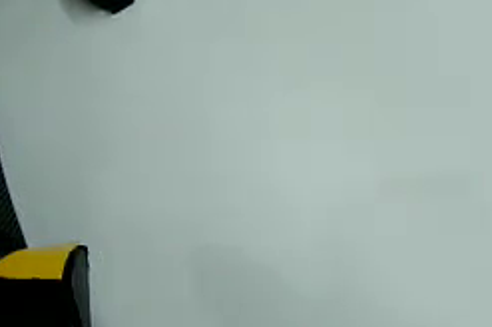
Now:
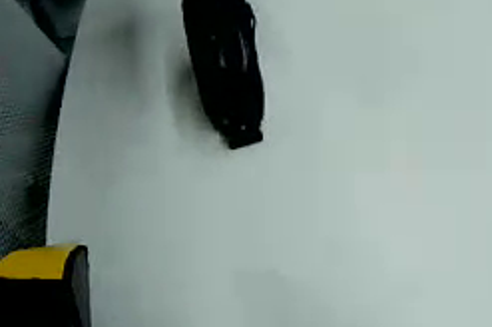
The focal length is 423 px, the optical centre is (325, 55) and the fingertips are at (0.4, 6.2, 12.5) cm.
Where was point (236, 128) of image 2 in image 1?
[114, 1]
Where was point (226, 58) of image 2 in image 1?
out of view
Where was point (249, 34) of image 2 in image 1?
out of view
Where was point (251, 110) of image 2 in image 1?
out of view
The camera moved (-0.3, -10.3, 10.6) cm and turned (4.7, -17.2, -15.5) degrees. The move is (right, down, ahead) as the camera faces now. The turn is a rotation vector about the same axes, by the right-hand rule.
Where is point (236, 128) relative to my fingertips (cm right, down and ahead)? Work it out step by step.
In image 1: (114, 1)
Lens distortion: too large to triangulate
Estimated depth ≈ 28.0 cm
Right of the camera ≈ -6.1 cm
Down from the camera ≈ 5.0 cm
From the fingertips = (right, down, depth) - fingertips = (-6.1, 5.0, 28.0) - (0.4, 6.2, 12.5) = (-6.5, -1.2, 15.5) cm
Would the fingertips close on that exact spot? no
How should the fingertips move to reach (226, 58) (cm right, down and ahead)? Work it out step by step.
In image 1: out of view, so can't triangulate
Estimated depth ≈ 26.9 cm
Right of the camera ≈ -6.5 cm
Down from the camera ≈ 0.2 cm
From the fingertips = (right, down, depth) - fingertips = (-6.5, 0.2, 26.9) - (0.4, 6.2, 12.5) = (-6.9, -6.0, 14.4) cm
Would the fingertips close on that exact spot? no
